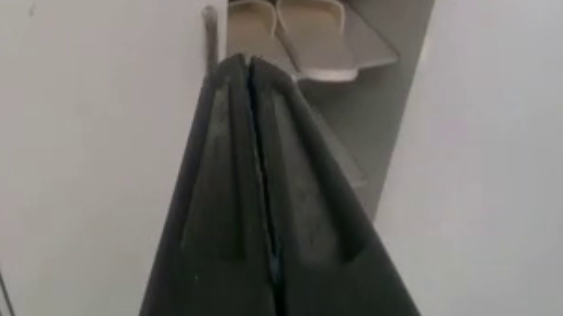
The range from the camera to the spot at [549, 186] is 0.668 metres.
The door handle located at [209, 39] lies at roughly 0.515 metres from the camera.
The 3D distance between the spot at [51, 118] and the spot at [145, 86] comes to 0.087 metres.
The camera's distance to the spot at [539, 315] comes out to 0.775 metres.
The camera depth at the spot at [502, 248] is 0.749 metres.
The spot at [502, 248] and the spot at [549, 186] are 0.110 metres apart.
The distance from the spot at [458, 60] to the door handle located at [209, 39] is 0.267 metres.
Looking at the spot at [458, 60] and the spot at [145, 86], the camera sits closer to the spot at [145, 86].
